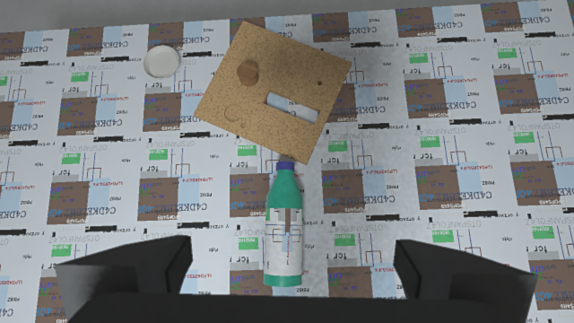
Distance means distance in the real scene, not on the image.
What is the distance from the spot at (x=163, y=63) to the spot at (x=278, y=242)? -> 15.4in
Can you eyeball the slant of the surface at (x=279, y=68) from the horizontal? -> 0 degrees
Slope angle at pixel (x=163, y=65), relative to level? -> 0 degrees
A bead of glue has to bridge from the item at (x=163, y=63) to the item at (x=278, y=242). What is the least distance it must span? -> 10.0in
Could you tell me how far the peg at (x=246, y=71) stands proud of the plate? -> 1.0in
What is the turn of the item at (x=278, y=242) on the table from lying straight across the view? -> 89 degrees
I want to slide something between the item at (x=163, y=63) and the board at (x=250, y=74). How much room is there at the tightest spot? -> 2.7in
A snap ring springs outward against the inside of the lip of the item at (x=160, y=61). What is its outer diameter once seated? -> 2.5in
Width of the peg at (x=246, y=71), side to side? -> 1.4in
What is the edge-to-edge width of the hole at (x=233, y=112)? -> 1.3in
